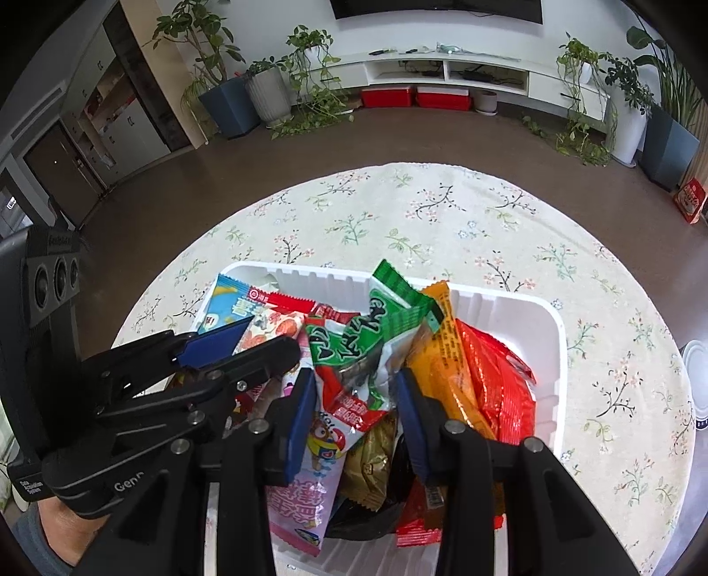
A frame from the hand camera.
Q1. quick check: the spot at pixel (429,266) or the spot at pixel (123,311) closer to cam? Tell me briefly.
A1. The spot at pixel (429,266), by the look of it.

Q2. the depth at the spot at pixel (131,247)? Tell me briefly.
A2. It's roughly 1.50 meters from the lens.

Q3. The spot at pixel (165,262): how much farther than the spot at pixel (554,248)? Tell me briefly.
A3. It's 1.04 meters farther away.

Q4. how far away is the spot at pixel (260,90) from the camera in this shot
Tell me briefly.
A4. It's 1.44 meters away.

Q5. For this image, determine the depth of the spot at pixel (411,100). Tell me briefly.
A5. Roughly 1.44 meters from the viewpoint.

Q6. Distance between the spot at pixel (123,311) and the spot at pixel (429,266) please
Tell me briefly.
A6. About 1.71 meters.

